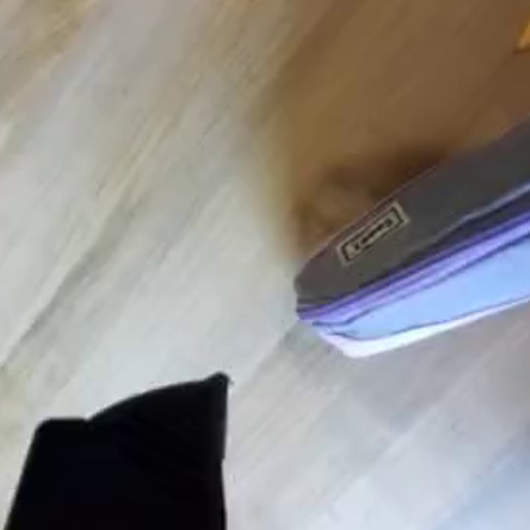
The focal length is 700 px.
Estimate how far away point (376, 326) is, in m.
0.340
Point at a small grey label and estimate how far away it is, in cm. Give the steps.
Pixel: (392, 218)
Edges: (339, 255), (404, 210)
Size in the image = √((404 - 339)² + (255 - 210)²) = 79 px
Real size ≈ 3.9 cm
Depth = focal length · real size / size in the image = 700 · 3.9 / 79 = 34.6 cm
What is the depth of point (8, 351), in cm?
50.5
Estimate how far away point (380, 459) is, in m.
0.431
